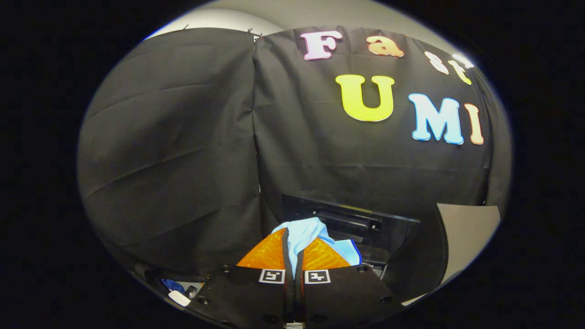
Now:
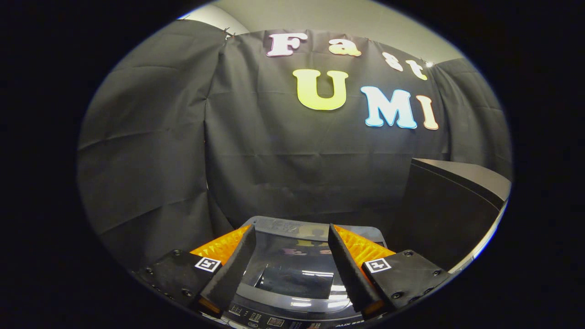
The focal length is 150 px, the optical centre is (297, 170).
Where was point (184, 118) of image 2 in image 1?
[232, 134]
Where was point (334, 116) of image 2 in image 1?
[381, 128]
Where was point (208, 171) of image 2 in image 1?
[261, 178]
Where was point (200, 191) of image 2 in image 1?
[253, 196]
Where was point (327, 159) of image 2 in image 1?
[372, 171]
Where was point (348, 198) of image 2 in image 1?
[385, 208]
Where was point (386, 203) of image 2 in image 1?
[420, 216]
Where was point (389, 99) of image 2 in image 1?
[438, 109]
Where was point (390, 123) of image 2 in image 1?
[437, 137]
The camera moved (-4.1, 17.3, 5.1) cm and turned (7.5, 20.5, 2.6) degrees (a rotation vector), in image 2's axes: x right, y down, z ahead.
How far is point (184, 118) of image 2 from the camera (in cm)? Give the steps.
Match in image 1: (232, 134)
Lens distortion: too large to triangulate
Estimated depth ≈ 51.5 cm
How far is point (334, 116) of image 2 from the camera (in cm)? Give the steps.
Match in image 1: (381, 128)
Lens distortion: too large to triangulate
Estimated depth ≈ 77.0 cm
